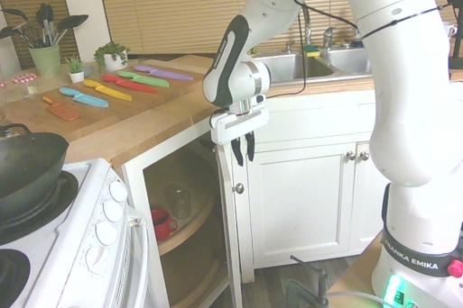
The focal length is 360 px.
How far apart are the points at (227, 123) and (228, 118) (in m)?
0.016
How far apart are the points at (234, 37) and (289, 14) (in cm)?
12.6
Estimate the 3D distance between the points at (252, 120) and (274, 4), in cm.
43.0
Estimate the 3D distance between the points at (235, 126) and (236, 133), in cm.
2.3
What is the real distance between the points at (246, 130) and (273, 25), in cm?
39.6
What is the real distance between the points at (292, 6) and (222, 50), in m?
0.188
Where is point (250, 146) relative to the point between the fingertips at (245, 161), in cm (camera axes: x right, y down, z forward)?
1.3, -4.8, -1.2
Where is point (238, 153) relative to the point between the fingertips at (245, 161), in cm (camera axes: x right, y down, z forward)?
-2.3, -3.0, -3.7
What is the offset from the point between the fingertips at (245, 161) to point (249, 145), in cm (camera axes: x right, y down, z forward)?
1.1, -5.1, -0.9
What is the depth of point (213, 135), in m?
0.994
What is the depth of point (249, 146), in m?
1.077
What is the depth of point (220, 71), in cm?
82.6
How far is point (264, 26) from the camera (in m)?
0.735
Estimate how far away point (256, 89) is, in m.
0.898
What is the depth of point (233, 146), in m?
1.051
